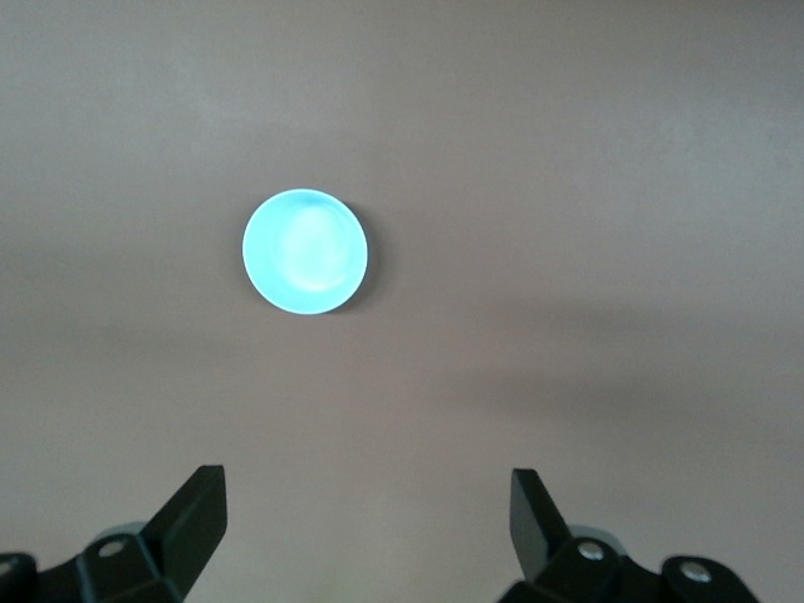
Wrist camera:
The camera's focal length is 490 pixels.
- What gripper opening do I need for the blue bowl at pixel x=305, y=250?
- 12.0cm
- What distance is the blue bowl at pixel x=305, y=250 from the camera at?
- 50.3cm
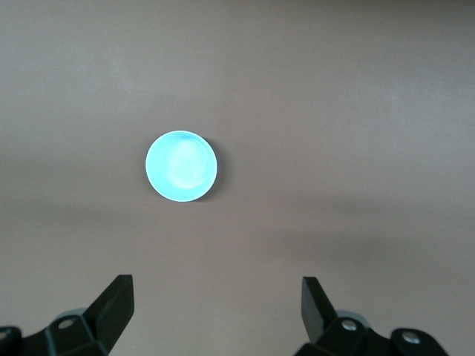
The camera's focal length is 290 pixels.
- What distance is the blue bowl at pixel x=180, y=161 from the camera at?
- 51.7cm
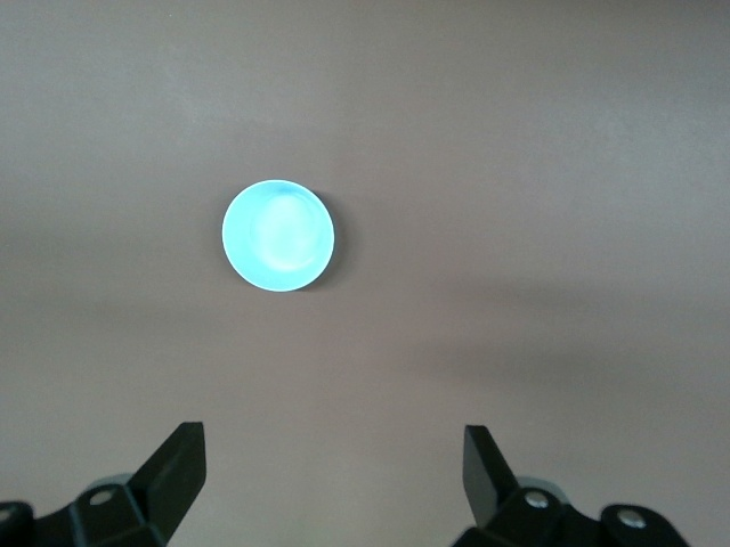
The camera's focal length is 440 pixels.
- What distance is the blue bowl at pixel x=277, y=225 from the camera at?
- 50.7cm
